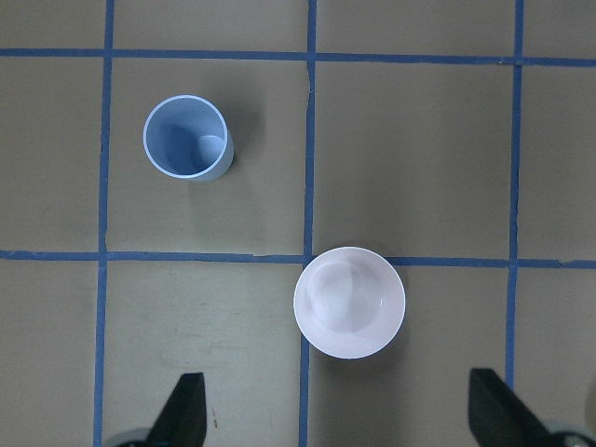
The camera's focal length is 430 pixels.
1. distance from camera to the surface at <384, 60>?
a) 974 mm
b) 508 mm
b
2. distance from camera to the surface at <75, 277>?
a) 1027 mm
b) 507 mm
b
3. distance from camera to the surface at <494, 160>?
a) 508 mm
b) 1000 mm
a
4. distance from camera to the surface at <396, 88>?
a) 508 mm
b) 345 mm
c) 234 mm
a
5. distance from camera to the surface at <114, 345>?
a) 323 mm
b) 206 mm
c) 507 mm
c
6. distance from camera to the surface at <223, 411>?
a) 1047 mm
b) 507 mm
b
